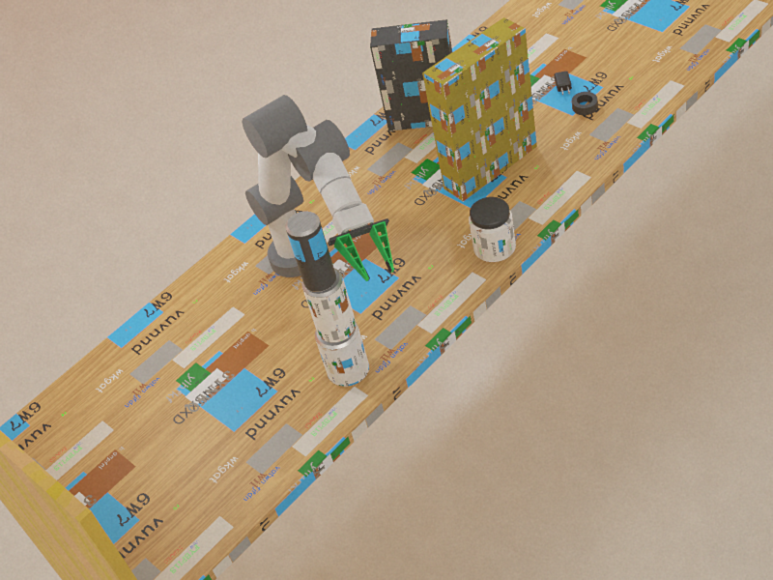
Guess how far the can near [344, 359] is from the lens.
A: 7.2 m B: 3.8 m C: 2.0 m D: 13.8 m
C

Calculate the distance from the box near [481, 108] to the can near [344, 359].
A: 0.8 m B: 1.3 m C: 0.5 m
C

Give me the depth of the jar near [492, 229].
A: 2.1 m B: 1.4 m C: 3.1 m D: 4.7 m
A

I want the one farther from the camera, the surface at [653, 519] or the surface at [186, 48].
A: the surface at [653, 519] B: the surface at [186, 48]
B

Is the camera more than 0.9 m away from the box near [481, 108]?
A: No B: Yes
B

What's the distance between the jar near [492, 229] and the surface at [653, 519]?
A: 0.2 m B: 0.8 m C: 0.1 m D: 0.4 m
B

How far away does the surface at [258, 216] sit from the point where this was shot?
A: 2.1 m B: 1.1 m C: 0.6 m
A

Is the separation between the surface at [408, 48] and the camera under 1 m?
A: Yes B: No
B

